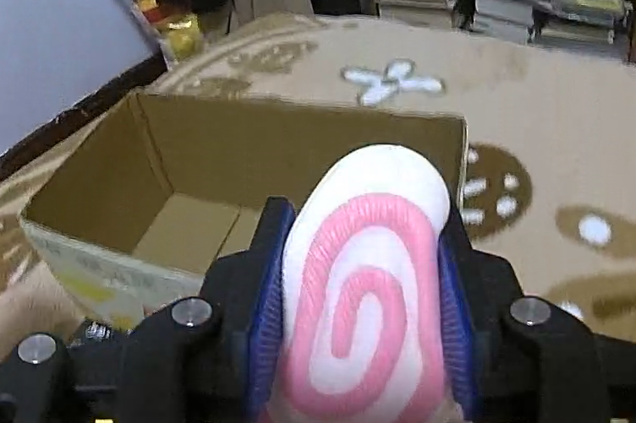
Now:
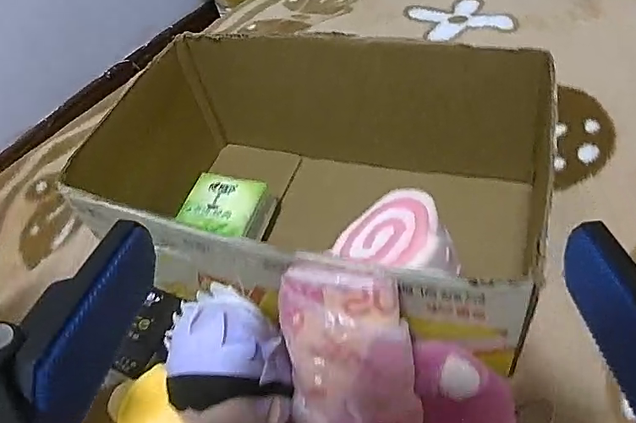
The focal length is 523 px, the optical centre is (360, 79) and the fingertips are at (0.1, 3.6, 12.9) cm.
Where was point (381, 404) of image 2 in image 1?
[306, 422]
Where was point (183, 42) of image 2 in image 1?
[136, 98]
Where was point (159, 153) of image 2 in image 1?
[112, 197]
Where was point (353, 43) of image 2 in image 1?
[288, 107]
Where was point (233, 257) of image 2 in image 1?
[174, 291]
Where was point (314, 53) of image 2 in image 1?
[253, 114]
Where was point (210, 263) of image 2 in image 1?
[153, 297]
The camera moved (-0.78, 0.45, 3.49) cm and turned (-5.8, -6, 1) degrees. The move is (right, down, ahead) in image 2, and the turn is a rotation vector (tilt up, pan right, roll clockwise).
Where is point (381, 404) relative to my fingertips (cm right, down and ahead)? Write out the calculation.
Same point in image 1: (306, 422)
Lens distortion: too large to triangulate
Depth ≈ 16.9 cm
Right of the camera ≈ 0.8 cm
Down from the camera ≈ 12.2 cm
From the fingertips = (right, down, depth) − fingertips = (0.8, 12.2, 16.9) − (0.1, 3.6, 12.9) = (0.7, 8.6, 4.0) cm
Between the fingers? no
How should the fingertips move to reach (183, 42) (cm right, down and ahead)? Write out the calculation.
Same point in image 1: (136, 98)
Lens distortion: too large to triangulate
Depth ≈ 34.4 cm
Right of the camera ≈ -12.1 cm
Down from the camera ≈ -2.6 cm
From the fingertips = (right, down, depth) − fingertips = (-12.1, -2.6, 34.4) − (0.1, 3.6, 12.9) = (-12.2, -6.2, 21.5) cm
Between the fingers? no
